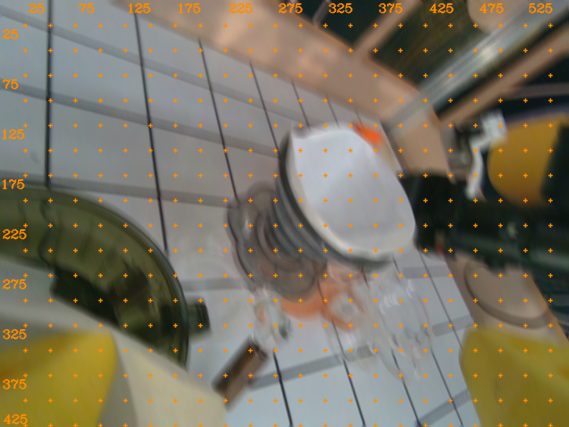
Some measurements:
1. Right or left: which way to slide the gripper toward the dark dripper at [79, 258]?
left
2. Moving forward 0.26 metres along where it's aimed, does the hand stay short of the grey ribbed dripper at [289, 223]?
no
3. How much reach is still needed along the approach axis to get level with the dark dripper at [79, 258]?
0.053 metres
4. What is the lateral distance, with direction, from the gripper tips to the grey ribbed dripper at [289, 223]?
right 0.002 metres
